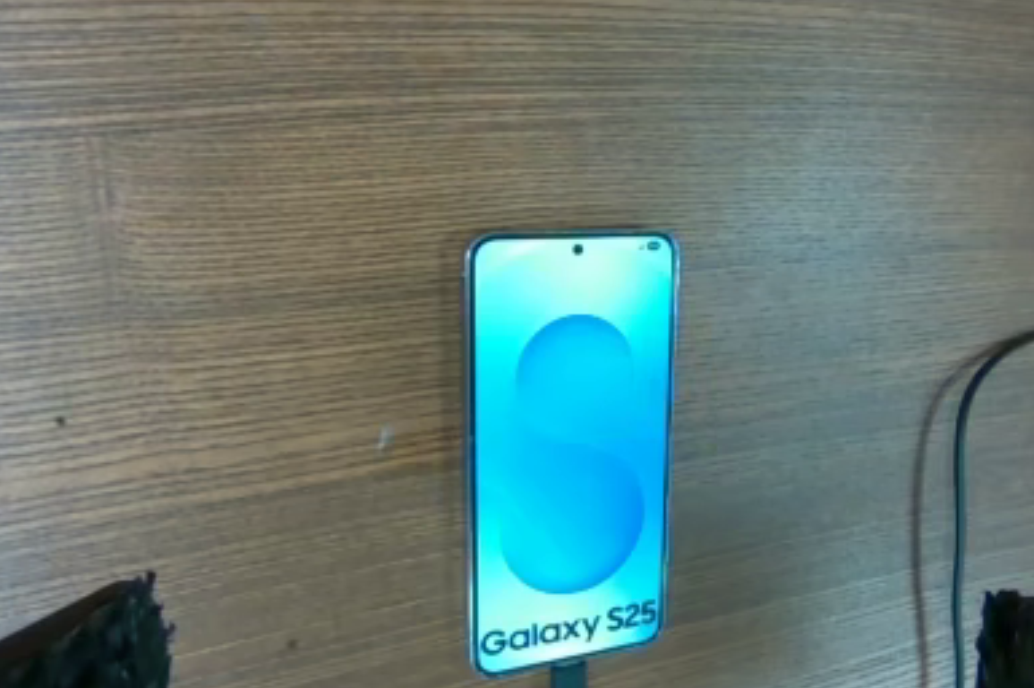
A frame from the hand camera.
Looking at this photo, what's the depth of the phone? Use centimetres.
around 27.3 centimetres
What's the minimum gripper opening that fits around the phone? Use centimetres.
around 6.9 centimetres
